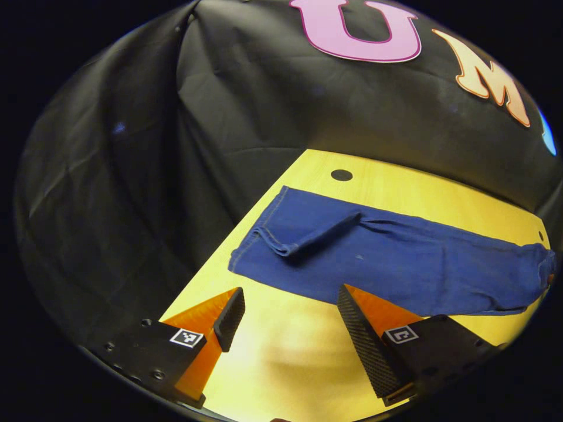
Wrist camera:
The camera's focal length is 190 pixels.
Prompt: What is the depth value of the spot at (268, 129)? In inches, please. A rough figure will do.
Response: ~21 in

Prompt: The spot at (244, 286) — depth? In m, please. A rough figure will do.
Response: ~0.23 m

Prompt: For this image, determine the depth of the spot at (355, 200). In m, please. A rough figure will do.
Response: ~0.36 m

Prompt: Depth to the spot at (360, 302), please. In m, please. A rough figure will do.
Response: ~0.10 m

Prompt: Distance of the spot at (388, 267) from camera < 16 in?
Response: Yes

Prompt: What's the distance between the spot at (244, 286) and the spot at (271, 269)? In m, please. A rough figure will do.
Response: ~0.05 m

